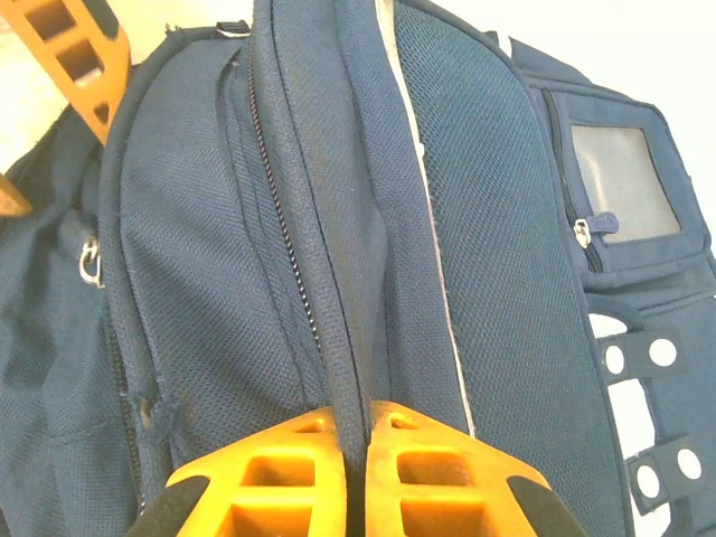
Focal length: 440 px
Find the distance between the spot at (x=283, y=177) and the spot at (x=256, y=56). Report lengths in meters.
0.027 meters
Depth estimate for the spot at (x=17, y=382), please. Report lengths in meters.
0.123 meters
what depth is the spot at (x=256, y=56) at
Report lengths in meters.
0.090 meters
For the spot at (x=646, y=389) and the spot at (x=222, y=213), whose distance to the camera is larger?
the spot at (x=646, y=389)
